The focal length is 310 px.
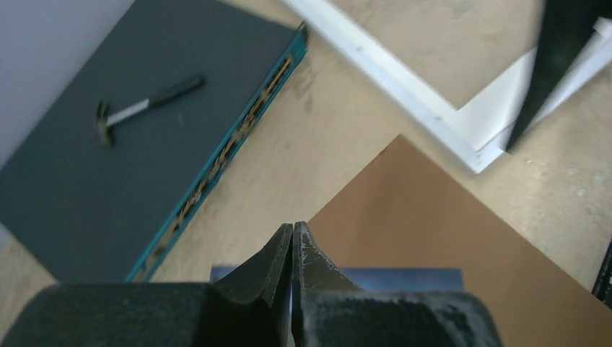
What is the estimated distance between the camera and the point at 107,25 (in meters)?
0.489

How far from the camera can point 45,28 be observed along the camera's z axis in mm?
425

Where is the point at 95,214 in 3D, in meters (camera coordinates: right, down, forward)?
(-0.279, 0.049, 0.399)

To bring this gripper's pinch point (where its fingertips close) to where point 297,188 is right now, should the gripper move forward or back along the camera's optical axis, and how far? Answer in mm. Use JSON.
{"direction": "forward", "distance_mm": 252}

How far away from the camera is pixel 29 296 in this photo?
0.436m

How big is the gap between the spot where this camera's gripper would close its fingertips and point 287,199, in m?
0.251

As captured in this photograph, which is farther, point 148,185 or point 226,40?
point 226,40

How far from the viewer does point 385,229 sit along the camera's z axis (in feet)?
1.195

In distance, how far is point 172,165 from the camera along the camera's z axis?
39.6 cm

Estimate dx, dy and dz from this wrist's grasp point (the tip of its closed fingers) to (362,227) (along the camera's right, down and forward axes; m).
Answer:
(0.070, 0.035, 0.222)

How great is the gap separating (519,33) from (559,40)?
0.336 metres

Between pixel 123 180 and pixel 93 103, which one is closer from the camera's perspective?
pixel 123 180

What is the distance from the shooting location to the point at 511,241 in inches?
13.16

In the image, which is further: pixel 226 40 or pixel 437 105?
pixel 226 40

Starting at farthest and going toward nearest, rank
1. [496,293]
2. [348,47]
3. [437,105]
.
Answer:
1. [348,47]
2. [437,105]
3. [496,293]

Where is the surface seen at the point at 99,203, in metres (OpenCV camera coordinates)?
(-0.277, 0.035, 0.402)

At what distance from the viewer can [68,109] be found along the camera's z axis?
455mm

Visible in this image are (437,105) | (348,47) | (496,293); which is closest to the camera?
(496,293)

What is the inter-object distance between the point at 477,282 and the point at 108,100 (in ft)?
1.752

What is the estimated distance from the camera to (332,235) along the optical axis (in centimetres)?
37.5

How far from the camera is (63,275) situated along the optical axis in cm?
38.4

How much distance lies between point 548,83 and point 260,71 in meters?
0.331

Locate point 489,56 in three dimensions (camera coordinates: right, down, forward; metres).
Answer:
(0.230, -0.153, 0.394)

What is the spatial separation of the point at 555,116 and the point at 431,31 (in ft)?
0.611

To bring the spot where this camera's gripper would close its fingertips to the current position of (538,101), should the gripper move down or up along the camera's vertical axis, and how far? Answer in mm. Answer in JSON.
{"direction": "up", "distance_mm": 62}

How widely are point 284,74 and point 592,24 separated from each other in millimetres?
347

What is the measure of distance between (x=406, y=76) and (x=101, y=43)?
0.463 m
